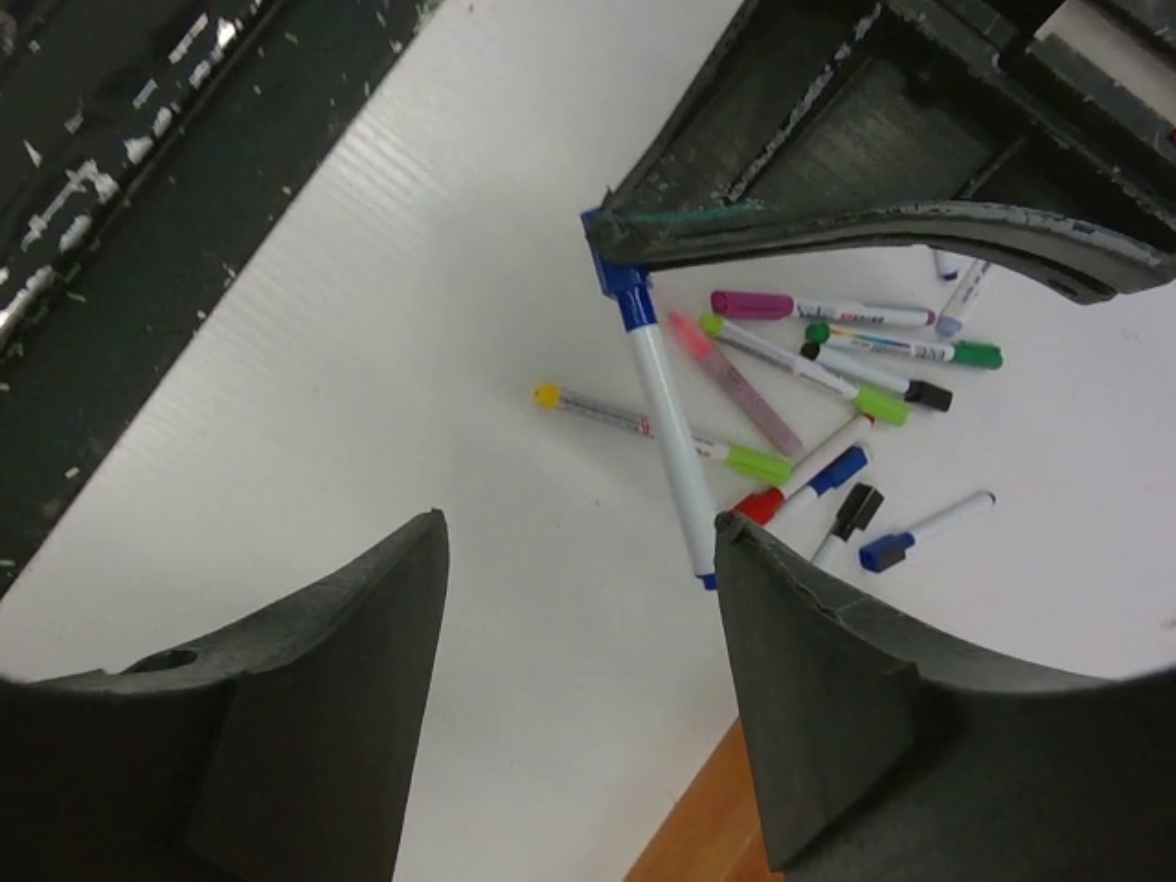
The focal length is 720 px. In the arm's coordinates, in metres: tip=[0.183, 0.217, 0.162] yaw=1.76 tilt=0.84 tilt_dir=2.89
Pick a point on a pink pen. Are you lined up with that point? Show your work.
Pink pen: pixel (701, 348)
Where the gripper would land if lowered straight down: (416, 432)
Offset right in the picture ≈ 0.130 m
Offset up in the picture ≈ 0.033 m
Picture right, in the arm's axes = (cos(yaw), sin(yaw)) = (cos(1.76), sin(1.76)) = (-0.188, 0.982)
Picture up, in the arm's axes = (-sin(yaw), cos(yaw)) = (-0.982, -0.188)
Move = offset right * picture right + offset up * picture up = 0.130 * (-0.188, 0.982) + 0.033 * (-0.982, -0.188) = (-0.057, 0.121) m
Goal = tip + move = (0.183, 0.217) + (-0.057, 0.121) = (0.126, 0.338) m
Length of the move = sqrt((-0.057)^2 + 0.121^2) = 0.134 m
Lined up (within 0.02 m)? 0.134 >= 0.02, so no
